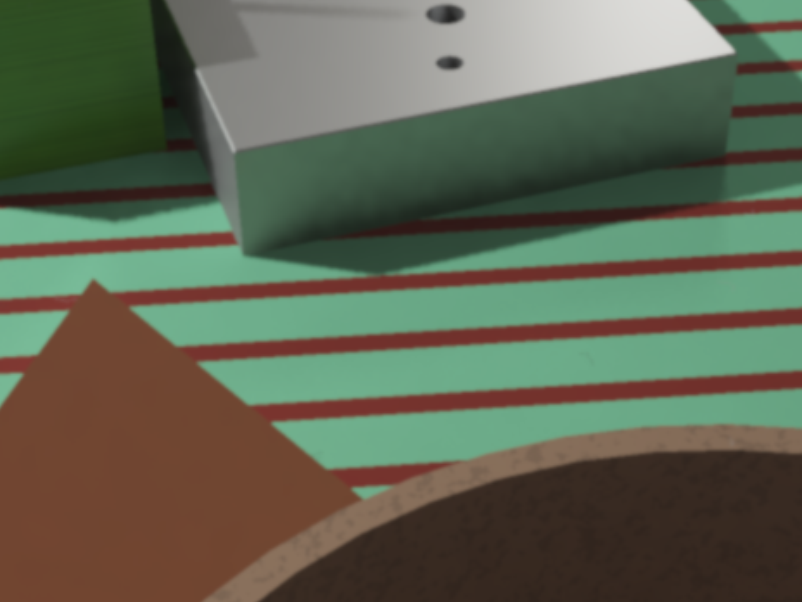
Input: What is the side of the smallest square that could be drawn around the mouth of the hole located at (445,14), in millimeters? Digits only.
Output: 10
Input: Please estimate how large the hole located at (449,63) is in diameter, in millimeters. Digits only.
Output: 7
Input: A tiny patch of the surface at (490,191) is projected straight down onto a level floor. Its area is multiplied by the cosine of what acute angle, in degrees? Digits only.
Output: 90
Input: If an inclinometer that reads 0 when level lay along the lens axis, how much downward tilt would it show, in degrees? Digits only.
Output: 39
